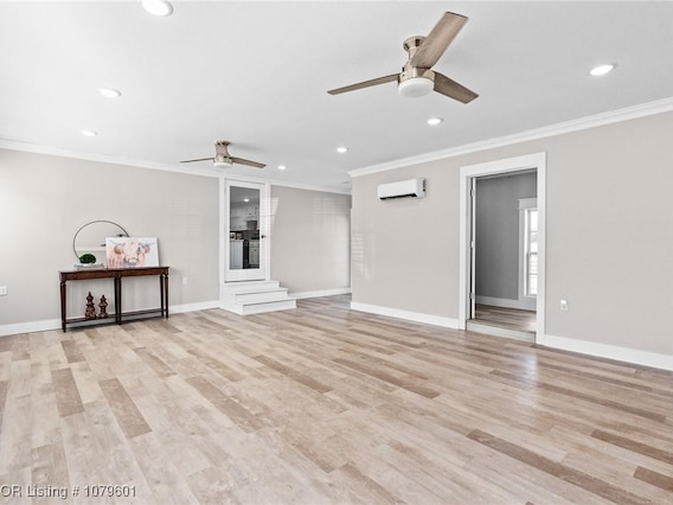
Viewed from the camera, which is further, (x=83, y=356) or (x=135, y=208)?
(x=135, y=208)

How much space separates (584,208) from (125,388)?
491 centimetres

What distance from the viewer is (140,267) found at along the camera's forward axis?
5476mm

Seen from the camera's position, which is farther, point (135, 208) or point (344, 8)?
point (135, 208)

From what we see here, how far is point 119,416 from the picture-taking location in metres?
2.39

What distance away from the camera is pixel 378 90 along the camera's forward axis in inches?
123

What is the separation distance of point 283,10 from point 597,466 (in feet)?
10.2

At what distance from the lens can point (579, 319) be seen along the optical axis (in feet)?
12.9

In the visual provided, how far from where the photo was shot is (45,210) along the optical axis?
15.9 feet

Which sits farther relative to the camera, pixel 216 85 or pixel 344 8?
pixel 216 85

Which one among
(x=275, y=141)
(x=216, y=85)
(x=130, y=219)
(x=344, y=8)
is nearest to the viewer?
(x=344, y=8)

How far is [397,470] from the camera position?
1847 mm

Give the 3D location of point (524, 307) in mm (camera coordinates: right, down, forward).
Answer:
(3424, 1006, 6377)

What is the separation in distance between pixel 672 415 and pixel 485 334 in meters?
2.24

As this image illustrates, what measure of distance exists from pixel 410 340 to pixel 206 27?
3.77 m

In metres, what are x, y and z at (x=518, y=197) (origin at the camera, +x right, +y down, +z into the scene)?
(3.40, -1.03, 6.53)

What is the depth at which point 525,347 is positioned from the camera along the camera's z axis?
13.4 ft

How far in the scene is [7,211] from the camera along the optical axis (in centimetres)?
456

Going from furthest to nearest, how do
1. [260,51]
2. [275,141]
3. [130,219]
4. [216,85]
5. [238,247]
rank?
[238,247]
[130,219]
[275,141]
[216,85]
[260,51]

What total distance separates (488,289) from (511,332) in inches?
101

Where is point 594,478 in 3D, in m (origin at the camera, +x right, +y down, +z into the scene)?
(1.32, 1.16, 1.79)

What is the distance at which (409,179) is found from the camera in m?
5.56

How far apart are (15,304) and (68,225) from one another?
123 centimetres
